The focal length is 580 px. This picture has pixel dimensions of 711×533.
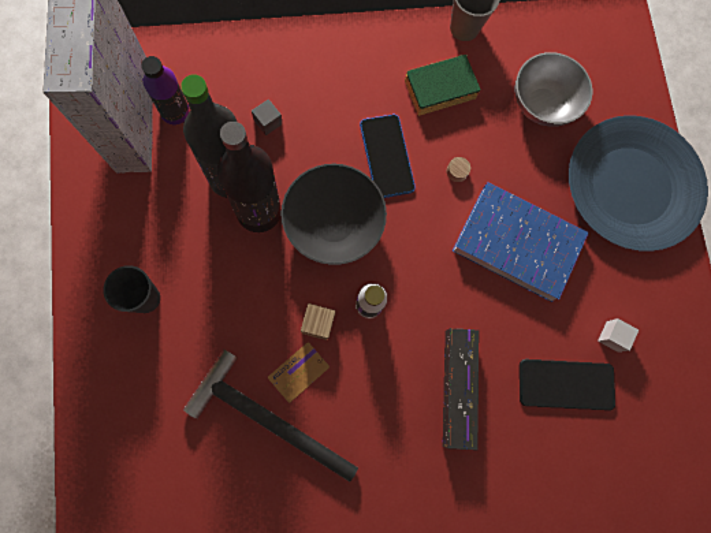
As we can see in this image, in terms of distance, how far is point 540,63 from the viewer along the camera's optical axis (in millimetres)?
1045

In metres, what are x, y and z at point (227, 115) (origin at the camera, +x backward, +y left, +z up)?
(-0.799, 0.174, 0.206)

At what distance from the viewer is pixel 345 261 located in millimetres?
924

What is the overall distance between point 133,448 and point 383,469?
1.275ft

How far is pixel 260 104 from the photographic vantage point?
3.259ft

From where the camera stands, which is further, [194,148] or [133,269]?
[133,269]

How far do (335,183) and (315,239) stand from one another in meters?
0.101

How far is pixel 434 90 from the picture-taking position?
102.4cm

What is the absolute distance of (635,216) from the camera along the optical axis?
102.5 centimetres

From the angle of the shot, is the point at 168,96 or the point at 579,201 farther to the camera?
the point at 579,201

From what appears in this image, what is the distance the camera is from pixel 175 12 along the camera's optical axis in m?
1.276

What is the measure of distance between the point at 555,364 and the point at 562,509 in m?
0.225

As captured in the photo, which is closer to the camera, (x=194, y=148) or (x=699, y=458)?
(x=194, y=148)

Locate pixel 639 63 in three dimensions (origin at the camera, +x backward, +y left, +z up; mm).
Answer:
(-1096, -529, 378)

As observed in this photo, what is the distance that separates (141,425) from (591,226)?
0.803 metres

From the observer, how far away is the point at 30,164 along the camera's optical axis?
1798mm

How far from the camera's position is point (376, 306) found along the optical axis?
883mm
